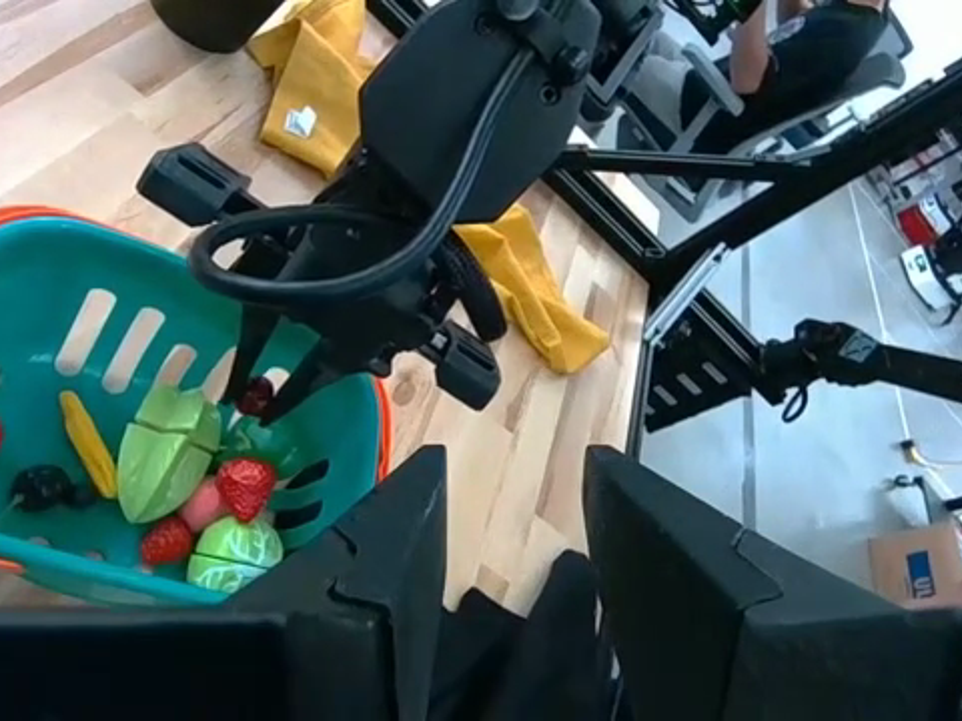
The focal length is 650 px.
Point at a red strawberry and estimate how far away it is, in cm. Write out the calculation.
Position in the image: (247, 477)
Opposite edges: (232, 511), (254, 459)
Size in pixels = sqrt((254 - 232)**2 + (511 - 459)**2) = 56 px
Actual size ~ 3.1 cm
Depth = focal length * actual size / size in pixels = 650 * 3.1 / 56 = 36.0 cm
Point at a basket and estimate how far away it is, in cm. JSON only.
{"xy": [7, 339], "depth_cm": 34.7}
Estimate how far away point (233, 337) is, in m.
0.381
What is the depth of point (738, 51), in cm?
181.5
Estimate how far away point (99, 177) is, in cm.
43.7
